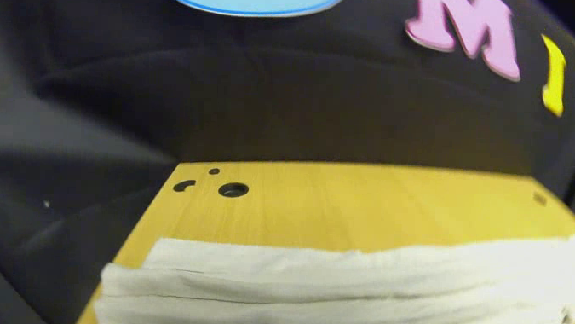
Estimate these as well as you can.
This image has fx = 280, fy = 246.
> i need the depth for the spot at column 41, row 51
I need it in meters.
The camera is 0.327 m from the spot at column 41, row 51.
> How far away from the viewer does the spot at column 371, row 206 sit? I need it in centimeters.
46.0 cm or so.
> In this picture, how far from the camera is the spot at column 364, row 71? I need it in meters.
0.453 m, roughly.
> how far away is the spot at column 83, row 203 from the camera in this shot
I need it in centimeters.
It's roughly 45.4 cm from the lens.
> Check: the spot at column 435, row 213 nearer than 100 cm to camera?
Yes
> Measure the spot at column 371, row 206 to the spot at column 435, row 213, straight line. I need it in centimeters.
Approximately 13.6 cm.
